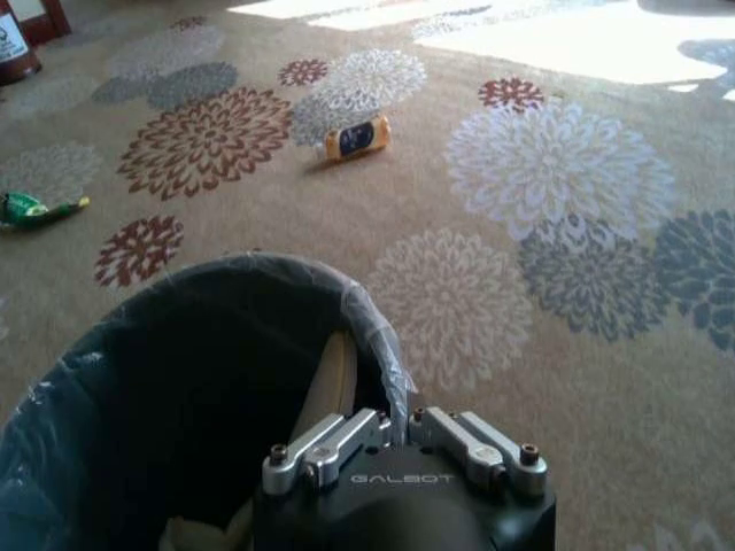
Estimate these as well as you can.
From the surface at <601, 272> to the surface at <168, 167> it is 1199 mm.
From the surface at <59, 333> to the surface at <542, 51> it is 1665 mm.
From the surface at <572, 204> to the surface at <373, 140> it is 540 mm.
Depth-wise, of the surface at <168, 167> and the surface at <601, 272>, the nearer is the surface at <601, 272>.
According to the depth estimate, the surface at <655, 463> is 553 mm from the camera.
